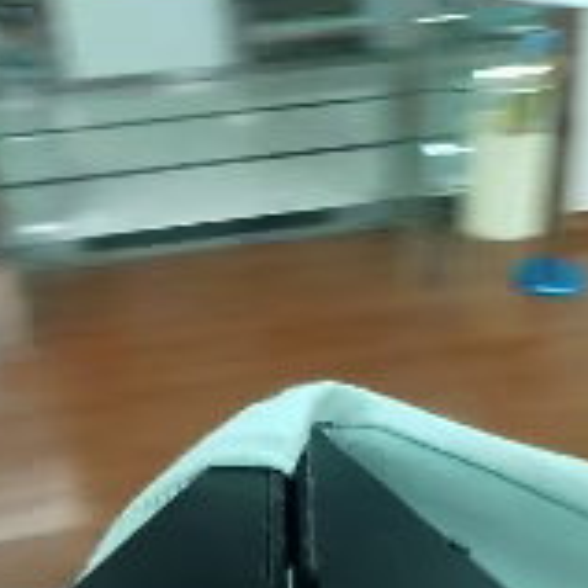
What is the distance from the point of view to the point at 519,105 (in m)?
2.032

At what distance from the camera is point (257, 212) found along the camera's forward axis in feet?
7.244

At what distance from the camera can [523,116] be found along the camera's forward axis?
2.042 metres

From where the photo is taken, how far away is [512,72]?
2011mm
